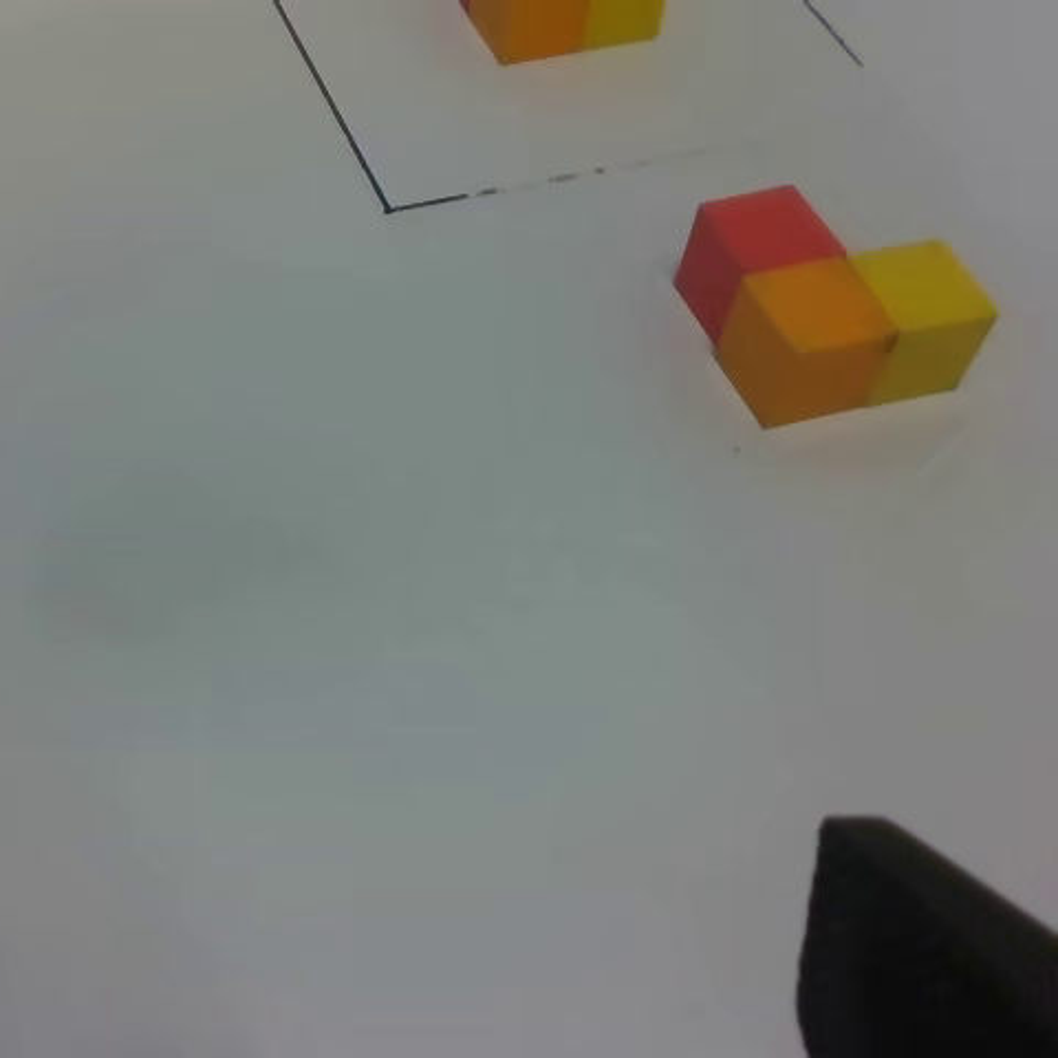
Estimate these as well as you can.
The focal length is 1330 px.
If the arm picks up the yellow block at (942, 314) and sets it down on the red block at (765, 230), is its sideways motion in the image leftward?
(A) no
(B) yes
B

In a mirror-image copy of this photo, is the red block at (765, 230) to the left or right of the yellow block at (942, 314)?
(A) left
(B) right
B

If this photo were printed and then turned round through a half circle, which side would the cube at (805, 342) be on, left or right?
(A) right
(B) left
B

